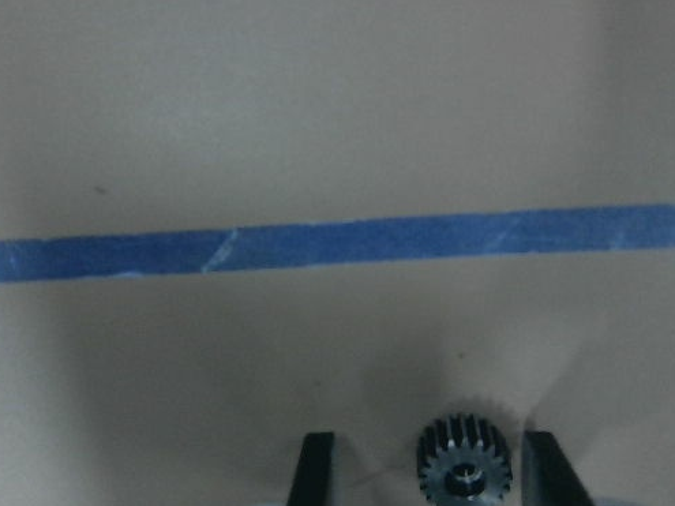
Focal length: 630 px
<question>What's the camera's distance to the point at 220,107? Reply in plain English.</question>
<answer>It's about 13.3 cm away.</answer>
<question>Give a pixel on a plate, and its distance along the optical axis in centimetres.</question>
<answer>There isn't a plate in this view.</answer>
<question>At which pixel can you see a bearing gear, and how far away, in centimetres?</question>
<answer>465,467, 15.1 cm</answer>
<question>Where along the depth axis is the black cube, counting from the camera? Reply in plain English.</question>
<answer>I don't see any black cube in this image.</answer>
